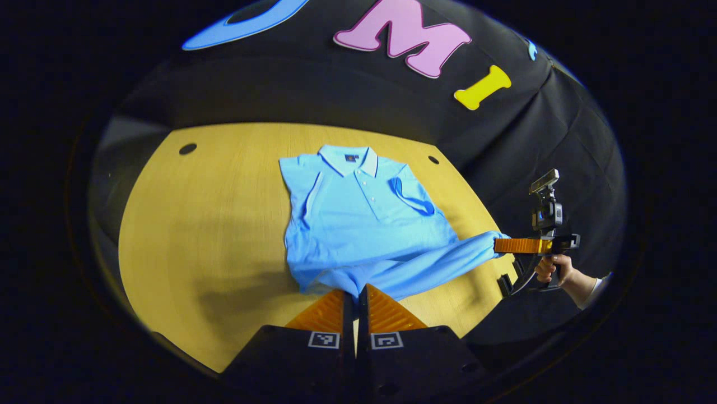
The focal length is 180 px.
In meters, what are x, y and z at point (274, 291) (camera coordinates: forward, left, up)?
(0.203, 0.121, -0.134)

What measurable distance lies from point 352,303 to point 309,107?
526 millimetres

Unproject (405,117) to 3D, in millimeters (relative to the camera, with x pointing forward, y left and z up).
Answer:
(576, -158, 364)

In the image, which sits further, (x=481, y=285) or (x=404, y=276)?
(x=481, y=285)

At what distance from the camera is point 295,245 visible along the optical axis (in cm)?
26.0

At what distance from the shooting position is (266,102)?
1.166ft

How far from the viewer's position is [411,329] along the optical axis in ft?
0.219

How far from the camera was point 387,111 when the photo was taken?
528 mm

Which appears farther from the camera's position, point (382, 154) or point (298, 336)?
point (382, 154)

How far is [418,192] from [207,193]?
500 mm

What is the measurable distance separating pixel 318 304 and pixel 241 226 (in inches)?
8.84

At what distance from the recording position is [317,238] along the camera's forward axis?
0.926 feet

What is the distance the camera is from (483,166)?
0.803 m

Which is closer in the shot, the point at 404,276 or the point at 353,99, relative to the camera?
the point at 404,276

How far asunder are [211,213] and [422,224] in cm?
43.7

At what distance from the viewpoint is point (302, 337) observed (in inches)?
2.30

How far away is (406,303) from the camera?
0.866ft

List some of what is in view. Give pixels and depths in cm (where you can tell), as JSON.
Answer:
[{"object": "wooden tabletop", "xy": [196, 224]}, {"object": "light blue shirt", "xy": [363, 224], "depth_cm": 34.0}]
